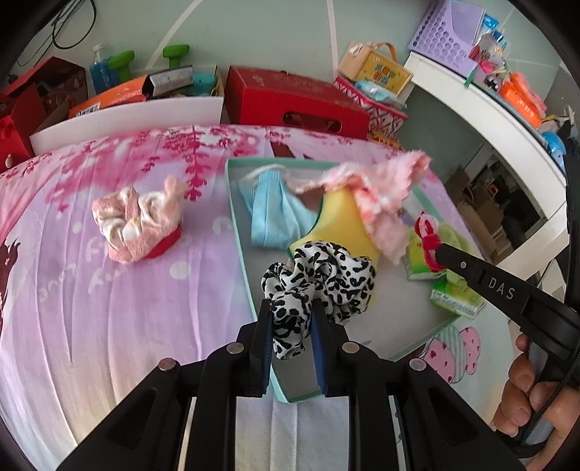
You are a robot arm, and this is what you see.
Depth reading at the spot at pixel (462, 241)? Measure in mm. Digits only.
225

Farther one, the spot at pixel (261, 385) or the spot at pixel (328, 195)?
spot at pixel (328, 195)

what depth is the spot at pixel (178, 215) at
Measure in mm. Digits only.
150

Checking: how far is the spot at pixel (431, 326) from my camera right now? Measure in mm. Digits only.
203

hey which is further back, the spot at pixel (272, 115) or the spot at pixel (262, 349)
spot at pixel (272, 115)

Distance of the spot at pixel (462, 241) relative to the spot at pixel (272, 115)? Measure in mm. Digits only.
406

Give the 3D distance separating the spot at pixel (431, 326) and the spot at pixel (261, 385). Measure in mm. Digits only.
223

